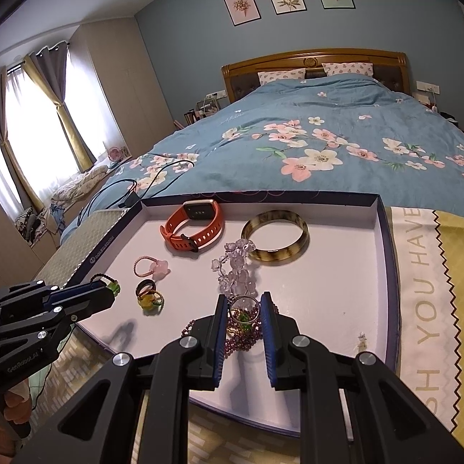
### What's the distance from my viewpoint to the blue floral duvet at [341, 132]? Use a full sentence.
The depth of the blue floral duvet at [341, 132] is 59.6 centimetres.

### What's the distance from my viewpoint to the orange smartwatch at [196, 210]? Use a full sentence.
The depth of the orange smartwatch at [196, 210] is 24.5 centimetres.

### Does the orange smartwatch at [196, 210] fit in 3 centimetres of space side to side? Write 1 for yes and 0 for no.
0

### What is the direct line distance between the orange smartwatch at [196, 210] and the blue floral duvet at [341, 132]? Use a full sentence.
The distance of the orange smartwatch at [196, 210] from the blue floral duvet at [341, 132] is about 61.3 centimetres.

